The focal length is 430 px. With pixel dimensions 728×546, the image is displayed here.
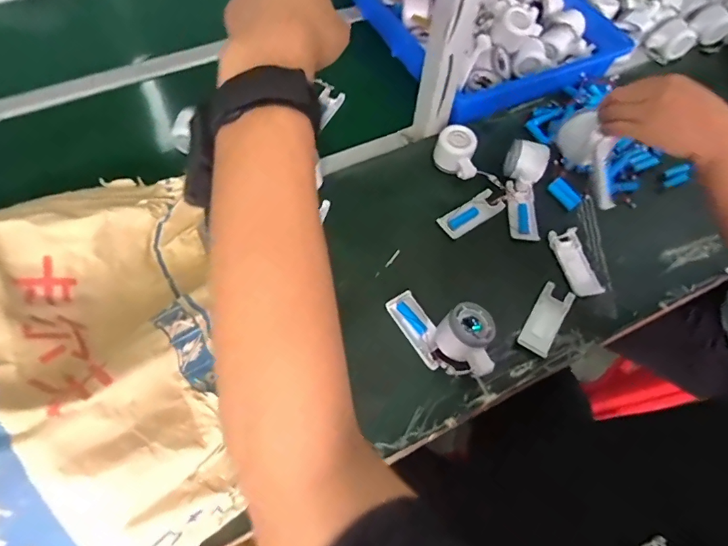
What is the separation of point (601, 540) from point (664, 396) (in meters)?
0.676

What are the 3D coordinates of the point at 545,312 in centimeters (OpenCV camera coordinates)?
(24.7, 5.4, 58.7)

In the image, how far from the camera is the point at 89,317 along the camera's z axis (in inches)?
16.29

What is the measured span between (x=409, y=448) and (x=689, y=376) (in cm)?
66.0

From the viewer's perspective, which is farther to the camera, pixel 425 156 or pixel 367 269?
pixel 425 156

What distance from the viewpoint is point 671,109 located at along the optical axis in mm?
470

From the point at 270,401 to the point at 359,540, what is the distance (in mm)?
68

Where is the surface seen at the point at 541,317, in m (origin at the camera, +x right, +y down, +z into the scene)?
(0.241, 0.060, 0.584)

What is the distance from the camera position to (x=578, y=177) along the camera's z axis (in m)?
0.702

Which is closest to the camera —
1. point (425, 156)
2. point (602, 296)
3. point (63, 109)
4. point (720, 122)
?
point (720, 122)

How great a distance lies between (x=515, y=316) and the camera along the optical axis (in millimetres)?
576

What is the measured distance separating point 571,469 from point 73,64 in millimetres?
1123

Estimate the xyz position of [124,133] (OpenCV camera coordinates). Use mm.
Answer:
(-487, -284, 863)

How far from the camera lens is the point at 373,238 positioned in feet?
2.060

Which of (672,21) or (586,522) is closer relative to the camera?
(586,522)

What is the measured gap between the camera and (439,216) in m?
0.652

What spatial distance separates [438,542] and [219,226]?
18.1cm

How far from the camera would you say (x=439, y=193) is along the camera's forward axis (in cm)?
66.7

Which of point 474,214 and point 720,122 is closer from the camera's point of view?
point 720,122

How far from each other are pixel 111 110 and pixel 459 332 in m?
0.775

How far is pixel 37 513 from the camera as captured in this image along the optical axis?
11.72 inches

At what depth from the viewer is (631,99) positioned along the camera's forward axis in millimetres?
493

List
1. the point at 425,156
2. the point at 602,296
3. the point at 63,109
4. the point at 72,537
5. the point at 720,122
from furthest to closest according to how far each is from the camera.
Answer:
the point at 63,109 > the point at 425,156 > the point at 602,296 > the point at 720,122 > the point at 72,537
